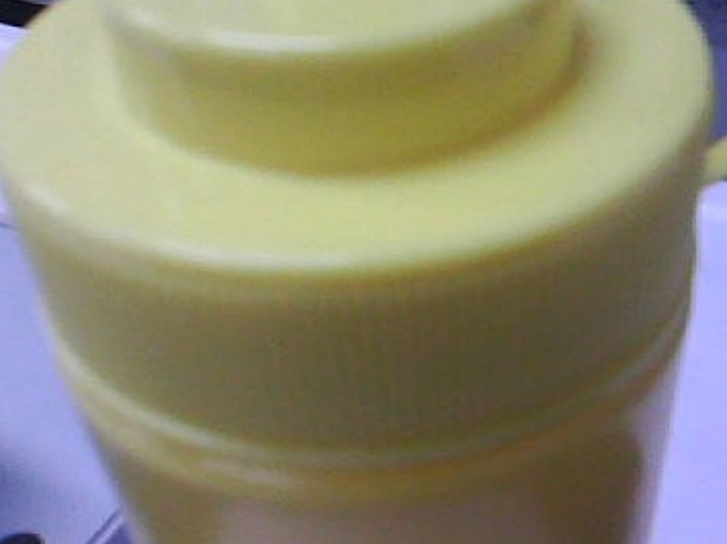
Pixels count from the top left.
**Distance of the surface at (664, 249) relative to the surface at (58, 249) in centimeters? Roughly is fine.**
My estimate is 5 cm.

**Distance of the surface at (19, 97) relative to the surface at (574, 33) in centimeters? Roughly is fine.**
My estimate is 5 cm.

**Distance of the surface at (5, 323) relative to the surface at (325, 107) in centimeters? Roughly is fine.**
My estimate is 21 cm.

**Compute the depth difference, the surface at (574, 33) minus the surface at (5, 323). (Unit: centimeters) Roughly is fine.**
-17 cm, approximately.

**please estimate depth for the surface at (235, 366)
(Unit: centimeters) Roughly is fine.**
It's 8 cm away.

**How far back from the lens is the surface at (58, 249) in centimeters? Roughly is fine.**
The surface at (58, 249) sits about 8 cm away.

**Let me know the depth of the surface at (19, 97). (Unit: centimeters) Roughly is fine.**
9 cm or so.

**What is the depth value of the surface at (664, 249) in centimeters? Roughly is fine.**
9 cm, roughly.

